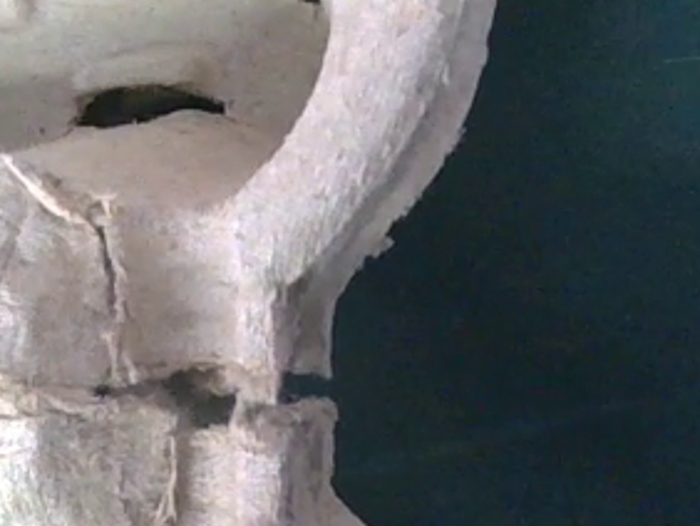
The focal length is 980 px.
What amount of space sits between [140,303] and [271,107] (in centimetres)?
3.5

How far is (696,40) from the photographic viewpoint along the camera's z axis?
4.55 inches

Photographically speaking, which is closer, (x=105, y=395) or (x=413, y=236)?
(x=105, y=395)

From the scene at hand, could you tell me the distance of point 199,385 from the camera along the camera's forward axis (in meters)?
0.082

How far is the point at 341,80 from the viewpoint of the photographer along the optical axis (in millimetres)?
78

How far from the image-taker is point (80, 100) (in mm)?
120

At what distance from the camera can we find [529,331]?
0.124m

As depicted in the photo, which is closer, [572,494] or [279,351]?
[279,351]

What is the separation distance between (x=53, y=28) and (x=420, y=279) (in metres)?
0.056

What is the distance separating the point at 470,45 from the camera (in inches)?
3.15

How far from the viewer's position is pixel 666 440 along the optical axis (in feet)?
0.385

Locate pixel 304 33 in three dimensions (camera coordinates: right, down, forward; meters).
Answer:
(-0.005, -0.025, 0.110)

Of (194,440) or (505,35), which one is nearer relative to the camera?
(194,440)

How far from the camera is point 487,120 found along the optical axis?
0.414 feet

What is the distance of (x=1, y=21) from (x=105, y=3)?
0.015 meters

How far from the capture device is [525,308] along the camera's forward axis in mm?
125

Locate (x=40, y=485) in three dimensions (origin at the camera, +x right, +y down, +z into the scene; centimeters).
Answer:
(-2.5, 1.8, 7.8)

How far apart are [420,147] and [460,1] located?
0.011 meters

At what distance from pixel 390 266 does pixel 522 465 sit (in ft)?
0.105

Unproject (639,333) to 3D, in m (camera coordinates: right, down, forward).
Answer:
(0.036, 0.009, 0.119)
